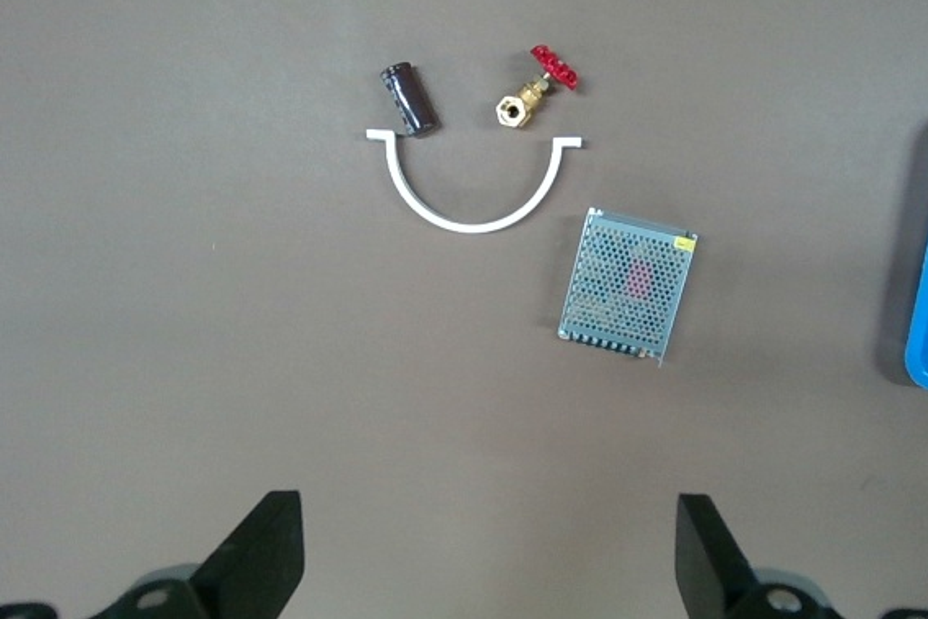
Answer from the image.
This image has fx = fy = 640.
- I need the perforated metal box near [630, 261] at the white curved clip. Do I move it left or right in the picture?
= left
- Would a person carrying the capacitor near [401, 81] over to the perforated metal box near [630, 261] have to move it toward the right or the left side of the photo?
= right
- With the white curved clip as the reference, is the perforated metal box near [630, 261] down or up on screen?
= down
